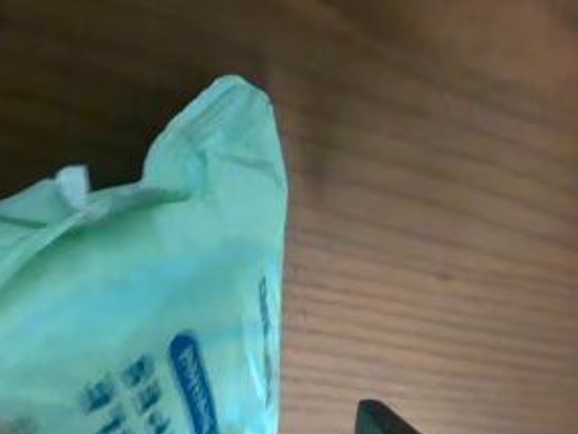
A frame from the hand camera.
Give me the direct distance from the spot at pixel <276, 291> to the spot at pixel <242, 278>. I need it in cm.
~1.3 cm
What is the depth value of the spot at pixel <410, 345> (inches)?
~6.2 in
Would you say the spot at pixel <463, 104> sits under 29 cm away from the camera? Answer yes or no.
yes
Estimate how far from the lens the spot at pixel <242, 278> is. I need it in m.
~0.109 m
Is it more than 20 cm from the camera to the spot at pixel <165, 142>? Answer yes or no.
no
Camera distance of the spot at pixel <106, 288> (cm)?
~9.1 cm
